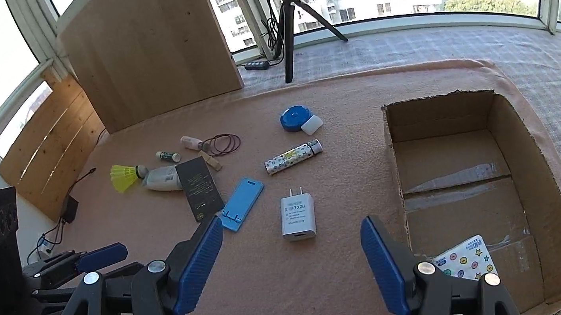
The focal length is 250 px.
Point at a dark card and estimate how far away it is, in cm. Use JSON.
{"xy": [204, 200], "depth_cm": 33.3}
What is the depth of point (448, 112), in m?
0.26
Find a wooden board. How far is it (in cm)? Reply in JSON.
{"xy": [147, 48], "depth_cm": 47.8}
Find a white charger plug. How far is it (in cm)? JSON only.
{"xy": [296, 209], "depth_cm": 26.3}
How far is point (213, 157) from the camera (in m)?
0.40
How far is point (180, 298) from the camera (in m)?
0.06
